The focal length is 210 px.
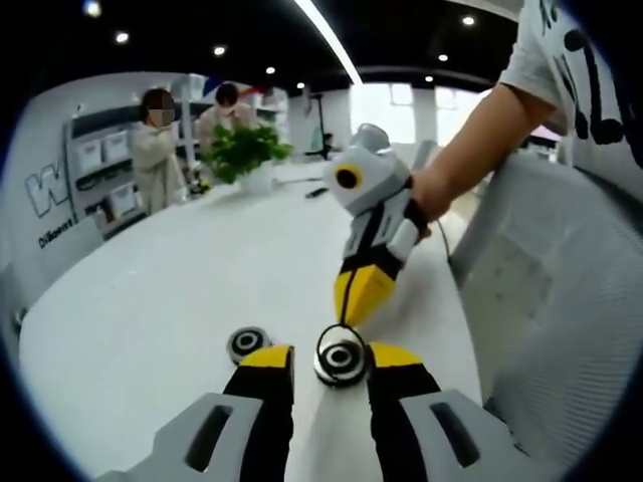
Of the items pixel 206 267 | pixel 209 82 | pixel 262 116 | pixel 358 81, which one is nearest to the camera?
pixel 206 267

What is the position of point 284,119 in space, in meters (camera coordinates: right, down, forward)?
(-0.891, -2.669, 3.876)

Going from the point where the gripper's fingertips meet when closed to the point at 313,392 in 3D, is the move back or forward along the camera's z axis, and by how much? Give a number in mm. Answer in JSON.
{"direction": "forward", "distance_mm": 27}

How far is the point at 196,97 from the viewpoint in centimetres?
181.5

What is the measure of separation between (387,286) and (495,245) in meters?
0.190

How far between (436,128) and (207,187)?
4.786 meters

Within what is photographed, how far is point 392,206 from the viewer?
0.194 meters

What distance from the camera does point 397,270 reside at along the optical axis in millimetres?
167

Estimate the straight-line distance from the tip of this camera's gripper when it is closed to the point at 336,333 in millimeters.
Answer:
86

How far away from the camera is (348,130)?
4309 mm

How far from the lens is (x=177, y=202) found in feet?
2.931

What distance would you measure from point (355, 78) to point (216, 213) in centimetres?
469.4

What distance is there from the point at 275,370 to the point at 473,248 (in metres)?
0.298

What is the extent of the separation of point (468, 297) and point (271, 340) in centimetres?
24.8

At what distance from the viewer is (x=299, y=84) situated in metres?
3.883

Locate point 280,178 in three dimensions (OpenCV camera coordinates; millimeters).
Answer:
(-241, -357, 1056)

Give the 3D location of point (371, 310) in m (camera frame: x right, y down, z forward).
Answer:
(0.033, 0.048, 0.154)

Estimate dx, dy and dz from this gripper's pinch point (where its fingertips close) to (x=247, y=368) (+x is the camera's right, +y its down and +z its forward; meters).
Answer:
(-0.039, -0.004, -0.035)

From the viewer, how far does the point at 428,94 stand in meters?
3.538

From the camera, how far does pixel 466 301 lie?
230mm

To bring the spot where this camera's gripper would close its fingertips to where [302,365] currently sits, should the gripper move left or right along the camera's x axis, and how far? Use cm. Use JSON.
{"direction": "left", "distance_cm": 2.5}

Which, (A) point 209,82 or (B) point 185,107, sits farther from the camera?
(A) point 209,82

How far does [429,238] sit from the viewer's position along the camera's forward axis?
1.170 feet

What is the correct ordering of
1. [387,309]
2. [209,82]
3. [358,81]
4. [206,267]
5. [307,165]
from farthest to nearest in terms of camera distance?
[358,81] > [209,82] > [307,165] > [206,267] > [387,309]

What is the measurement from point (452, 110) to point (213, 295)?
5.419m

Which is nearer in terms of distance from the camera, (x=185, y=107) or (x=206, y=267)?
(x=206, y=267)

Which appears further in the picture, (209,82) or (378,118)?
(378,118)
